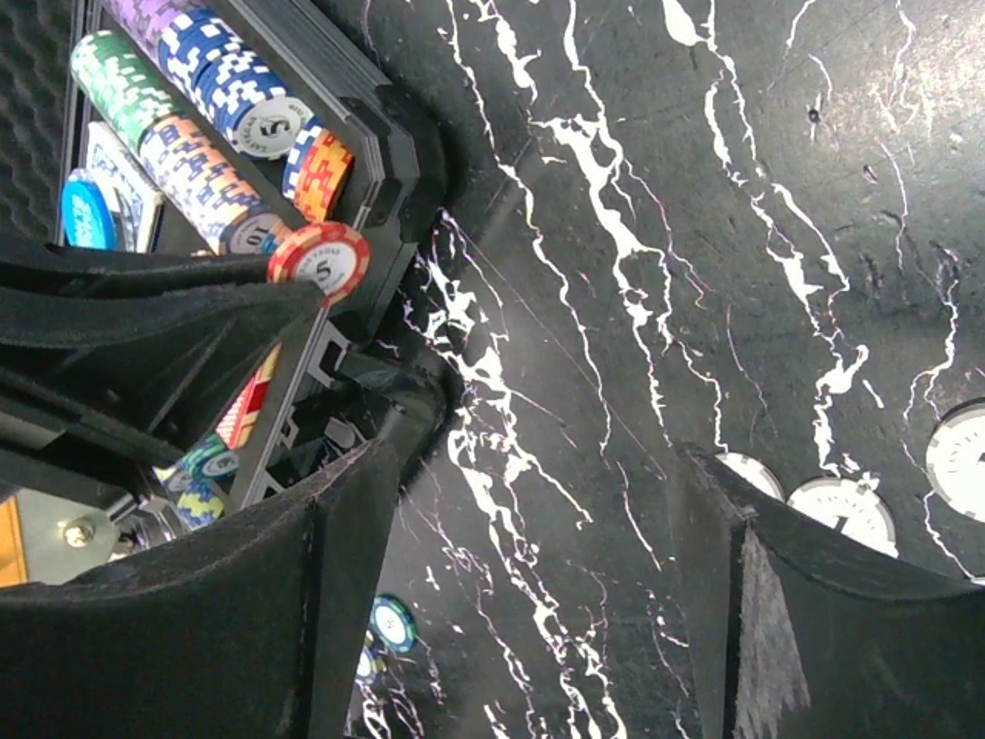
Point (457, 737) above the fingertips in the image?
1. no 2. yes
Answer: 1
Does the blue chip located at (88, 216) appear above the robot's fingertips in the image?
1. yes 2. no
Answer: 1
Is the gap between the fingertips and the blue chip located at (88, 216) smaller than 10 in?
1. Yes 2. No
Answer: 2
